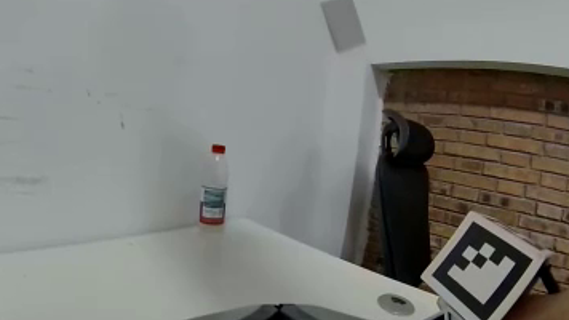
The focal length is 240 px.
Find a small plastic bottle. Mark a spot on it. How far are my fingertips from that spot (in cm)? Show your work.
Where the fingertips would meet: at (294, 289), depth ≈ 11.0 cm
Small plastic bottle: at (214, 191), depth ≈ 56.9 cm
Forward = object depth - fingertip depth = 56.9 - 11.0 = 45.9 cm
Right of the fingertips ≈ -16.0 cm
Down from the fingertips ≈ -2.4 cm
Total distance = √(forward² + right² + down²) = √(45.9² + (-16.0)² + (-2.4)²) = 48.7 cm
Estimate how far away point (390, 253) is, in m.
0.619
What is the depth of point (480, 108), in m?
0.865
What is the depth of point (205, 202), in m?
0.570
